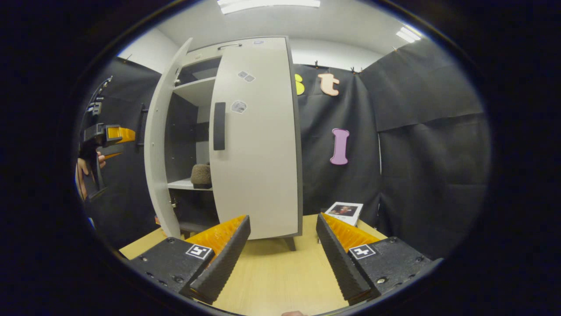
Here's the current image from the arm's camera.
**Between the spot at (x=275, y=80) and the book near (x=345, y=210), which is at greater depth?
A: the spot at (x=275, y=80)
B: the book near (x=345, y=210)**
B

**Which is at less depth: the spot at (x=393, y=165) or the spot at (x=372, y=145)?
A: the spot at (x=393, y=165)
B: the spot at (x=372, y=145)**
A

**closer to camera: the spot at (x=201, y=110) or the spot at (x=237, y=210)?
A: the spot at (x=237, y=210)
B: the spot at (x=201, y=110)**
A

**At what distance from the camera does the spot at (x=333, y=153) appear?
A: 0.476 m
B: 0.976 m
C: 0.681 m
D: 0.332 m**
B

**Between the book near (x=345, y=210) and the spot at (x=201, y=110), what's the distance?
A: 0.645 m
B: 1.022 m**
B

